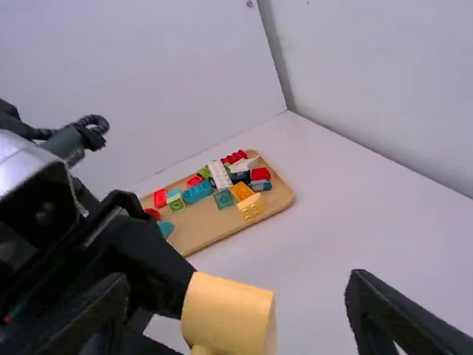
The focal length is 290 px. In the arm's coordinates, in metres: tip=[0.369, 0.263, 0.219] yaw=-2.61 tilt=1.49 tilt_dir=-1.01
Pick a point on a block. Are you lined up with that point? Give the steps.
Block: at (228, 315)
Where the gripper would land if it went straight down: (247, 302)
Error right in the image ≈ -0.007 m
Error up in the image ≈ -0.003 m
Image right, in the arm's axes = (cos(yaw), sin(yaw)) = (cos(-2.61), sin(-2.61)) = (-0.862, -0.507)
Image up, in the arm's axes = (-sin(yaw), cos(yaw)) = (0.507, -0.862)
Move = error right × image right + error up × image up = -0.007 × (-0.862, -0.507) + (-0.003) × (0.507, -0.862) = (0.005, 0.006) m
New position = tip + move = (0.369, 0.263) + (0.005, 0.006) = (0.374, 0.269) m
Length of the move = √(0.005² + 0.006²) = 0.008 m
Lined up (within 0.02 m)? 0.008 < 0.02, so yes
